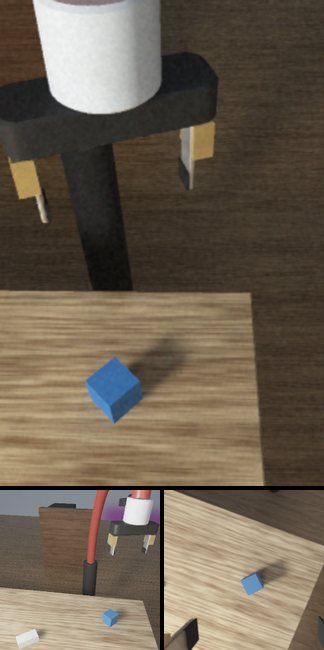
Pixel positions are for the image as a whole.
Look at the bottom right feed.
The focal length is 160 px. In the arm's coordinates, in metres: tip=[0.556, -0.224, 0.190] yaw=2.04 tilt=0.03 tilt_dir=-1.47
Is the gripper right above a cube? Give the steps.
Cube: pixel (252, 583)
Spot straight below the gripper: (267, 575)
Gap right in the image ≈ -0.035 m
Gap up in the image ≈ -0.013 m
Image right, in the arm's axes = (cos(yaw), sin(yaw)) = (cos(2.04), sin(2.04)) = (-0.452, 0.892)
Image up, in the arm's axes = (-sin(yaw), cos(yaw)) = (-0.892, -0.452)
Move = gap right × image right + gap up × image up = -0.035 × (-0.452, 0.892) + (-0.013) × (-0.892, -0.452) = (0.027, -0.025) m
New position = tip + move = (0.556, -0.224) + (0.027, -0.025) = (0.583, -0.249) m
Distance to move = √(0.027² + (-0.025)²) = 0.037 m
Lined up (within 0.02 m)? 0.037 ≥ 0.02, so no
